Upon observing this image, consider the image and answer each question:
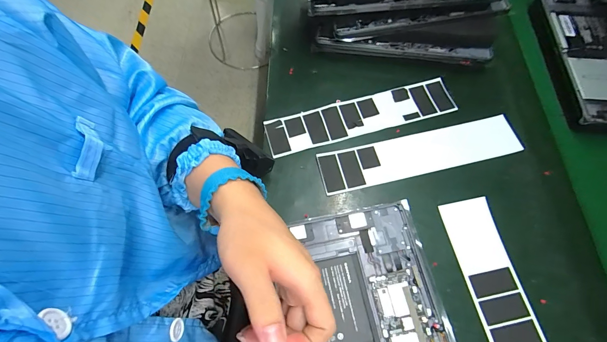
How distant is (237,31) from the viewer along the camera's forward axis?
57.48 inches

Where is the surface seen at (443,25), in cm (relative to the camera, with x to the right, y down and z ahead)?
(19.4, -20.2, 40.6)

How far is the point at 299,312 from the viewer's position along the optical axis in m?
0.223

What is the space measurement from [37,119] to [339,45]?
36.3 centimetres

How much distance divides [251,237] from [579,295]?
35.9 cm

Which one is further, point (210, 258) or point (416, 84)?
point (416, 84)

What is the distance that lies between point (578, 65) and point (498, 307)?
0.376 meters

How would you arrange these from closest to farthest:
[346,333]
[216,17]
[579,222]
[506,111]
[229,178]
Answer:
[229,178], [346,333], [579,222], [506,111], [216,17]

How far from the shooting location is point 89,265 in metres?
0.192

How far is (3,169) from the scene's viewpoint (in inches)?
5.95

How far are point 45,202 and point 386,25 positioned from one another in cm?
42.0

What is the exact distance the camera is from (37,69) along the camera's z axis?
0.601 feet

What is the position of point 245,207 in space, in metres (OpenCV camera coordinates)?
(-0.045, 0.029, 0.229)

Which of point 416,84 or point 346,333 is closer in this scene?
point 346,333

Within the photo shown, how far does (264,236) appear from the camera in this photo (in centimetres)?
21.3

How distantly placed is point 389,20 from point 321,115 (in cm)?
16.3

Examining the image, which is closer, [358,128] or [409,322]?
[409,322]

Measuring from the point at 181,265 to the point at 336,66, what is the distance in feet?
1.116

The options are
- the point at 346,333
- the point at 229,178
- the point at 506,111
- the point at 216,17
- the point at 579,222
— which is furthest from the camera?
the point at 216,17

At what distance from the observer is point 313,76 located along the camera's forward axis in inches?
17.36

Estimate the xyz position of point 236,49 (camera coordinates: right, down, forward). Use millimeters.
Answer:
(-332, -605, 1458)

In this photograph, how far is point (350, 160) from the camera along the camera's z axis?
0.386 meters

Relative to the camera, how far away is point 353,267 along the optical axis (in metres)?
0.309
